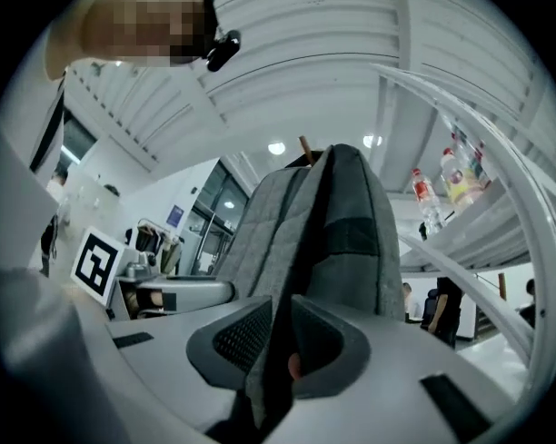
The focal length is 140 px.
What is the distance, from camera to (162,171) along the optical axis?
6.803ft

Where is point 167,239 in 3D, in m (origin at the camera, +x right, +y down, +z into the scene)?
(-1.976, 0.301, 2.089)

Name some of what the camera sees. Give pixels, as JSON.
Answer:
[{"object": "backpack", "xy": [336, 227]}, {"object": "peg", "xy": [305, 147]}]

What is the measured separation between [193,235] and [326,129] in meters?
3.91

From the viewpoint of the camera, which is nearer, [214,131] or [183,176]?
[214,131]

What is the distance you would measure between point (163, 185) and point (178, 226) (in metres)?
0.91

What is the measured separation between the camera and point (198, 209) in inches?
135.58

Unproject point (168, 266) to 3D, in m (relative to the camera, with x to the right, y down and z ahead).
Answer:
(-1.955, 0.781, 2.028)

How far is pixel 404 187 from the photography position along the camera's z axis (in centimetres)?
54.7

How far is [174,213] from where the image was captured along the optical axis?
2.54m

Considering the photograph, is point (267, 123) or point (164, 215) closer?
point (267, 123)

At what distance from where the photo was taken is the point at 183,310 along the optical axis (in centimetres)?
11.0

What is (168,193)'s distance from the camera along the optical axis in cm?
242.0

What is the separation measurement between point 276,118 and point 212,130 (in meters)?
0.78

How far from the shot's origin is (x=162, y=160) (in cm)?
186.6

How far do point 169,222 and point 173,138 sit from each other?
5.541ft

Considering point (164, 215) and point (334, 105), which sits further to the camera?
point (164, 215)

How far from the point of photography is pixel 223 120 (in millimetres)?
1292
